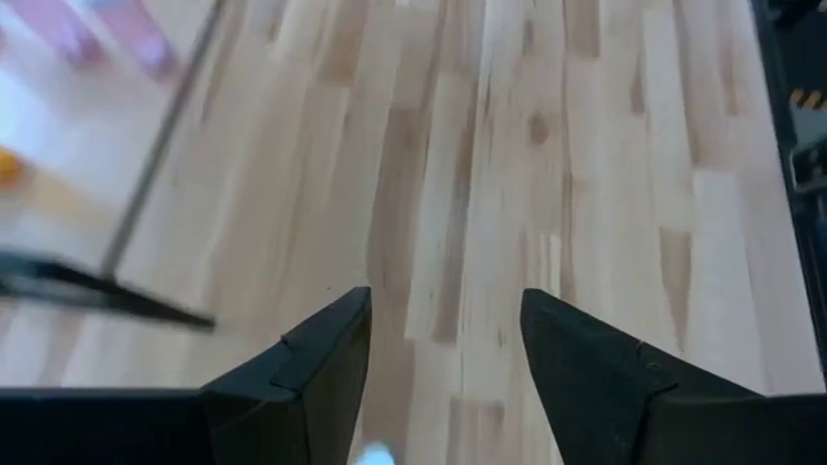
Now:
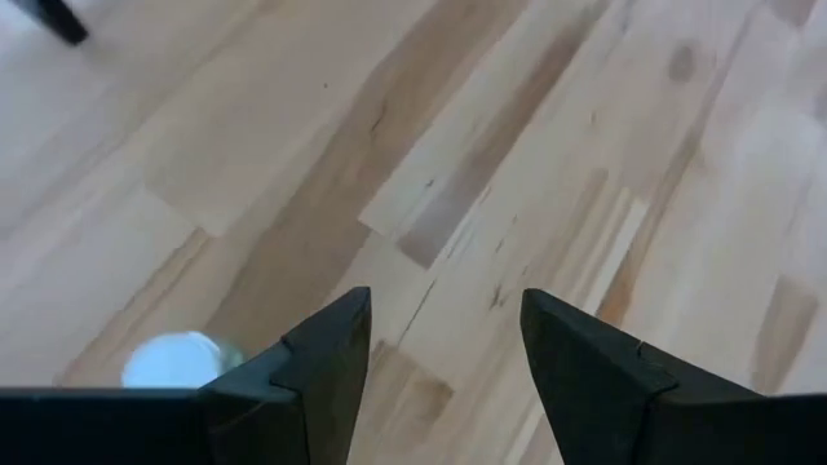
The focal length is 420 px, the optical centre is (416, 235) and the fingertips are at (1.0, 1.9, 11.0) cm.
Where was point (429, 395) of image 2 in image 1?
[491, 419]
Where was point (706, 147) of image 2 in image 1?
[576, 174]
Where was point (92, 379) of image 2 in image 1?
out of view
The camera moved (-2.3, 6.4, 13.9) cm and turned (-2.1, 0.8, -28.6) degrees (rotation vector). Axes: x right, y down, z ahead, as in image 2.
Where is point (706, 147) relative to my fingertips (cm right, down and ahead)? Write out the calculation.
Same point in image 1: (576, 174)
Lens distortion: small
Corrected for the turn = (576, 174) rotated by (2.1, -0.8, 28.6) degrees = (583, 242)
Parallax in x = 583 - 706 = -123 px
Pixels from centre = 583 - 416 = 167 px
Depth = (focal length * move right - pixels from centre * move ahead) / parallax = (420 * (-2.3) - 167 * 13.9) / (-123) = (-966 - 2321.3) / (-123) = -3287.3 / (-123) = 26.7 cm
Right of the camera: about 18.7 cm
Down from the camera: about -5.7 cm
From the fingertips = (right, down, depth) - fingertips = (18.7, -5.7, 26.7) - (1.0, 1.9, 11.0) = (17.7, -7.6, 15.7) cm
Between the fingers? no
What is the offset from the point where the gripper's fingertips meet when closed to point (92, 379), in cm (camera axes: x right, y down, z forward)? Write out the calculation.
Same point in image 1: out of view, so can't triangulate
Depth by eye: about 16.8 cm
Right of the camera = (x - centre x) * depth / focal length = (92 - 416) * 16.8 / 420 = -13.0 cm
Down from the camera = (y - centre y) * depth / focal length = (379 - 235) * 16.8 / 420 = 5.8 cm
From the fingertips = (right, down, depth) - fingertips = (-13.0, 5.8, 16.8) - (1.0, 1.9, 11.0) = (-14.0, 3.9, 5.8) cm
Between the fingers? no
